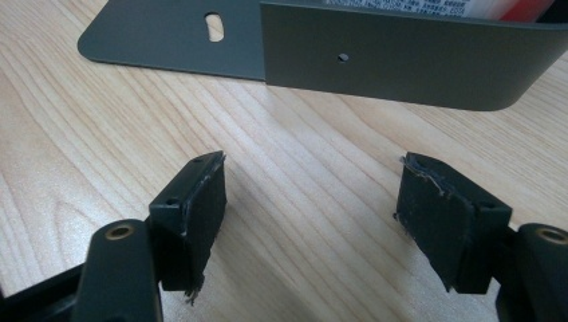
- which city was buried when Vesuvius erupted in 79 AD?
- Pompeii was buried, along with nearby towns like Herculaneum.
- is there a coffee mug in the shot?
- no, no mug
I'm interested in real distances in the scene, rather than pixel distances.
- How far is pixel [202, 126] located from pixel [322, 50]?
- 0.059 meters
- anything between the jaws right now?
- nothing, they're open and empty
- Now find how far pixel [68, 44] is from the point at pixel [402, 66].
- 0.165 meters
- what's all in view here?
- wood-grain surface, dark bracket-like part, printed label, two black gripper fingers
